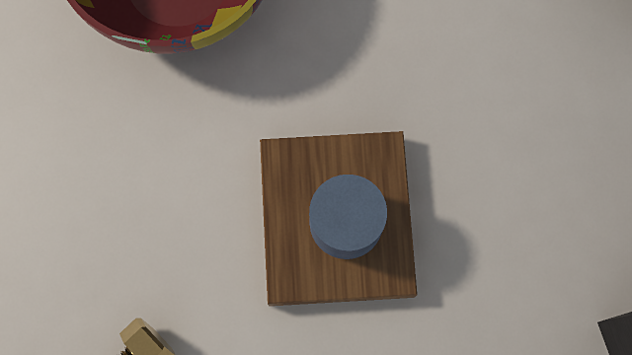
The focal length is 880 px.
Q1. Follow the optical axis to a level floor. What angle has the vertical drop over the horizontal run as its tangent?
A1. 77°

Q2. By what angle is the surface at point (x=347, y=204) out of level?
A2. 0°

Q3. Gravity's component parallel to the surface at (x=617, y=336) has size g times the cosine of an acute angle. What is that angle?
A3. 0°

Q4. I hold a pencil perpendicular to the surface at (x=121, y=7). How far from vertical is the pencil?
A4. 40°

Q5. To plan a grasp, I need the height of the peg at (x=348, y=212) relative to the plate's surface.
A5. 0.8 in

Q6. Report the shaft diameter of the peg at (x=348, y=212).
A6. 1.0 in

